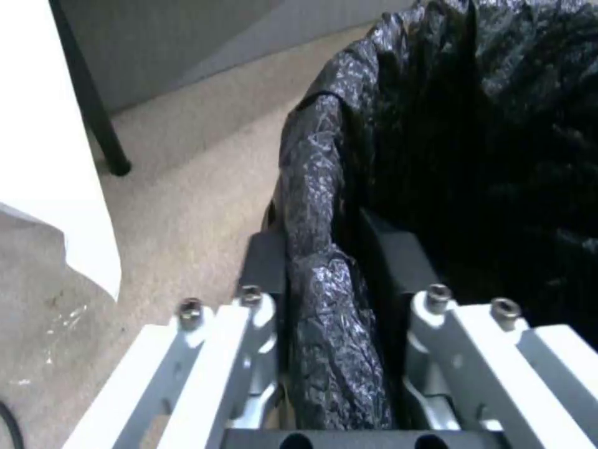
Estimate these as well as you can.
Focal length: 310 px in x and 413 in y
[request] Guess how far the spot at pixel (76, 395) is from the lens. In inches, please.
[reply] Around 12.3 in
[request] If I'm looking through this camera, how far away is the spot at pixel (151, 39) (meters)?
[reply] Around 0.494 m
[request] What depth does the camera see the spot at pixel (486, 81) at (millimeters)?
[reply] Around 163 mm
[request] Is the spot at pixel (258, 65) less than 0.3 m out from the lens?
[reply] No
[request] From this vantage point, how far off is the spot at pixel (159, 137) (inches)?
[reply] Around 19.3 in
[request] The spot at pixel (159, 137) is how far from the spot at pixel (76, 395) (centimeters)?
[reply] Around 29.7 cm
